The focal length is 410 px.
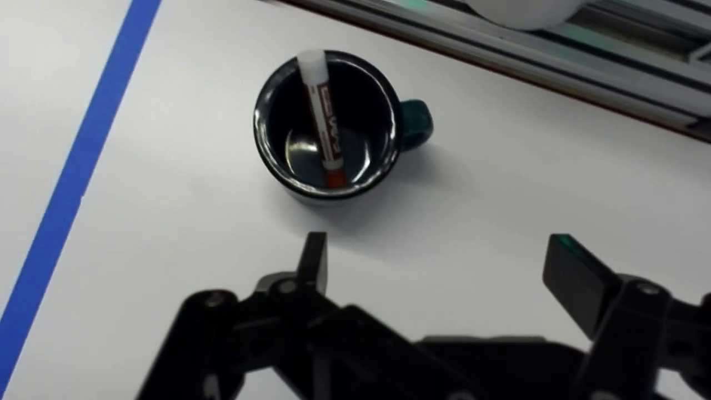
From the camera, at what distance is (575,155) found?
39.4 cm

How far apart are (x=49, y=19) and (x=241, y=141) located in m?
0.198

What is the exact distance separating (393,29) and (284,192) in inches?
7.25

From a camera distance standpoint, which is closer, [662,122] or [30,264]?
[30,264]

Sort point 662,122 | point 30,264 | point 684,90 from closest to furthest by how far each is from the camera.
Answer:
point 30,264 < point 684,90 < point 662,122

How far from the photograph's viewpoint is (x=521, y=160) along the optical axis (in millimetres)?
388

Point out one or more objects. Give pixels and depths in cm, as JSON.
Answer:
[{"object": "marker", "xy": [323, 114], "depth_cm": 28.9}]

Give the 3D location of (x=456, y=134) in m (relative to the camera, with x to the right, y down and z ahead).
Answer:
(0.093, -0.064, 0.384)

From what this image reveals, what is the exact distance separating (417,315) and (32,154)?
1.172ft

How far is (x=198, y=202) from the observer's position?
0.354 meters

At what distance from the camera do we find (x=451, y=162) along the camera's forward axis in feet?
1.249

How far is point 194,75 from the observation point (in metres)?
0.366

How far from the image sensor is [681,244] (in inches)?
15.55

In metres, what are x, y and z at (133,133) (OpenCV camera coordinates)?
(-0.195, -0.060, 0.355)

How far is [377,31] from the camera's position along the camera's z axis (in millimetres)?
391

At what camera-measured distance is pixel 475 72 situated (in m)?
0.392

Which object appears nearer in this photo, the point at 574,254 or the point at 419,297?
the point at 574,254

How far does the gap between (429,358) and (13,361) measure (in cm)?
39.3
